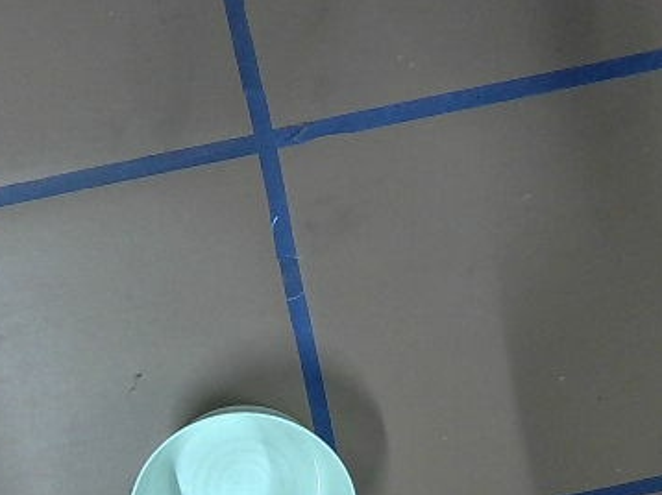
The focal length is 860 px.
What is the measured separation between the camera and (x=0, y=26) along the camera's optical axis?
427 millimetres

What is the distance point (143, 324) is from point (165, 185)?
0.246 feet

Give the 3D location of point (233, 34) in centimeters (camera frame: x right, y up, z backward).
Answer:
(-4.8, 10.6, -43.7)

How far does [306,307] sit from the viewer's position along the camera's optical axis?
0.462m

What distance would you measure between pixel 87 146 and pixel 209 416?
151 mm

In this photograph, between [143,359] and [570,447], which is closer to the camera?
[143,359]

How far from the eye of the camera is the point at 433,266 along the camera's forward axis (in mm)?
465

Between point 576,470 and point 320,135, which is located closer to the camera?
point 320,135

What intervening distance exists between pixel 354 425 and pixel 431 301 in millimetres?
82

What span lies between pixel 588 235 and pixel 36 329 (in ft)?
0.984

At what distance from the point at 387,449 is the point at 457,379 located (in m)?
0.056

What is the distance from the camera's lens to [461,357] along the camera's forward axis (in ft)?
1.555

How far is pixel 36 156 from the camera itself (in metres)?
0.437

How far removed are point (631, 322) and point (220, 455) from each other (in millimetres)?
239

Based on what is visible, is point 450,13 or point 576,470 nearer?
point 450,13

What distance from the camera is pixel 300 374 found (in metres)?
0.468

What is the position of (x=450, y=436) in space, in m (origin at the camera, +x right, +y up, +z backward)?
(0.067, -0.107, -0.481)

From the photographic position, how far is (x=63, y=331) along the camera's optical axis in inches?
17.81

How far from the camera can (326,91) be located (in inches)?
17.54

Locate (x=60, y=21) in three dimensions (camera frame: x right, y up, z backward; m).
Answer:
(-0.133, 0.111, -0.429)

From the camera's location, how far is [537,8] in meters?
0.448
